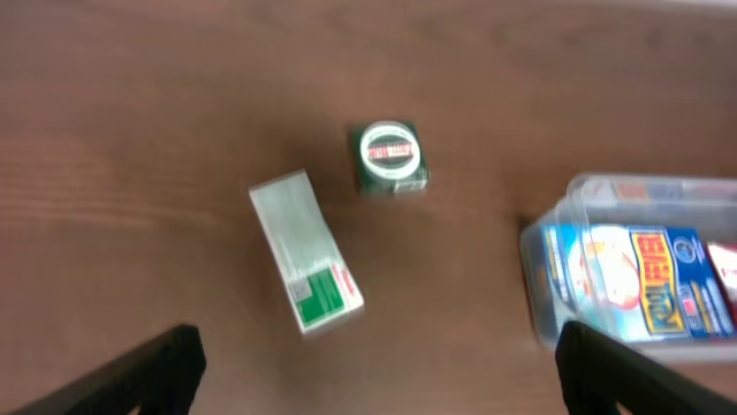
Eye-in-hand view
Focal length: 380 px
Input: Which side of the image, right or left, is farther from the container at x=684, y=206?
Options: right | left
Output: left
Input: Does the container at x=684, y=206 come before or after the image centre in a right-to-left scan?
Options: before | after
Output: before
